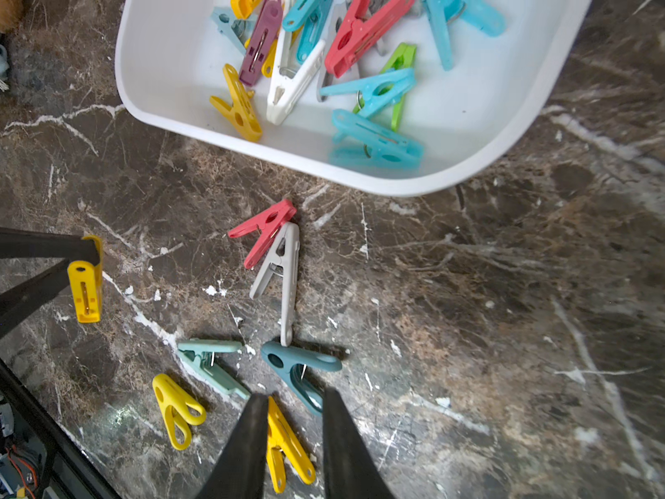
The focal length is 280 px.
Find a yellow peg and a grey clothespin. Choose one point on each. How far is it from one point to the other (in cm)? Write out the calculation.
Yellow peg: at (174, 399), depth ≈ 22.7 cm
Grey clothespin: at (282, 255), depth ≈ 19.9 cm
Offset across the image ≈ 14.1 cm
Depth offset = 22.7 − 19.9 = 2.8 cm
Straight-line distance = √(offset across the image² + depth offset²) = √(14.1² + 2.8²) = 14.4 cm
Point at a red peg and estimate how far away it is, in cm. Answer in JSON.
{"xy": [268, 222], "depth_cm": 20.2}
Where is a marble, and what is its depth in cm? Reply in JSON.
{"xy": [498, 297], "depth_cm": 15.2}
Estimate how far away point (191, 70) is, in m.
0.235
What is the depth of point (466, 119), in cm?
15.9
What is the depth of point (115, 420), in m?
0.278
